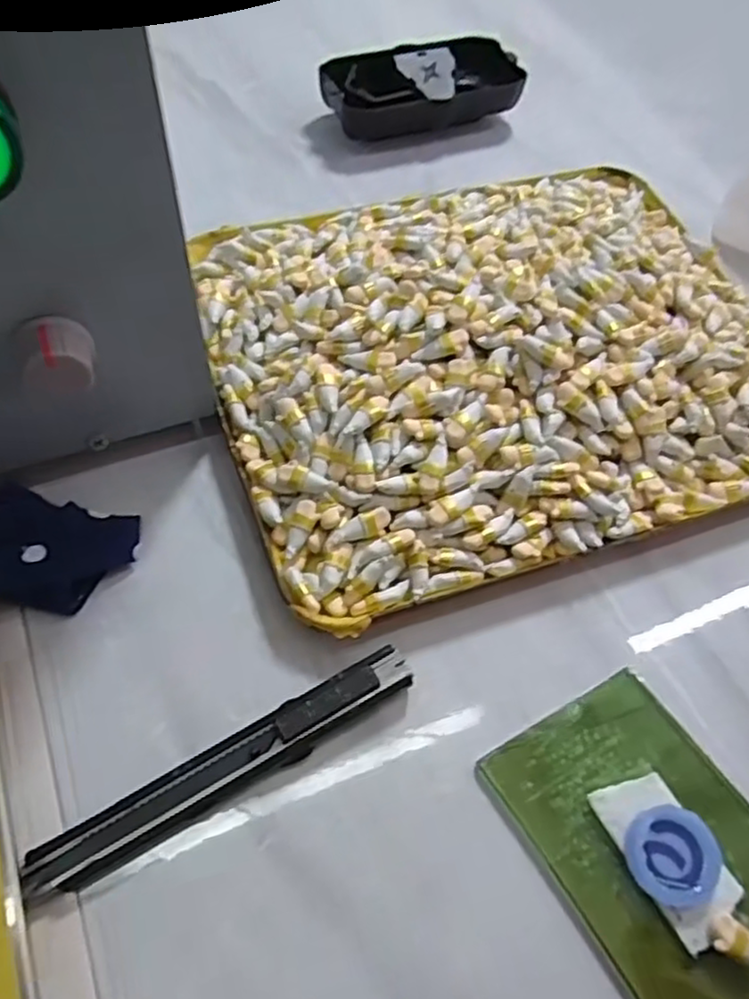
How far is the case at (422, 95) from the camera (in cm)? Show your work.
Opposite edges: (326, 104), (525, 70)
Real size parallel to the image plane ≈ 11.2 cm
Size in pixels = √((525 - 326)² + (104 - 70)²) = 202 px
Focal length ≈ 690 px
Distance from the camera = focal length · real size / size in pixels = 690 · 11.2 / 202 = 38.3 cm
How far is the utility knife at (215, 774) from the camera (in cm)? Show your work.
Opposite edges: (22, 889), (409, 666)
Real size parallel to the image plane ≈ 13.7 cm
Size in pixels = √((409 - 22)² + (889 - 666)²) = 447 px
Distance from the camera = focal length · real size / size in pixels = 690 · 13.7 / 447 = 21.1 cm
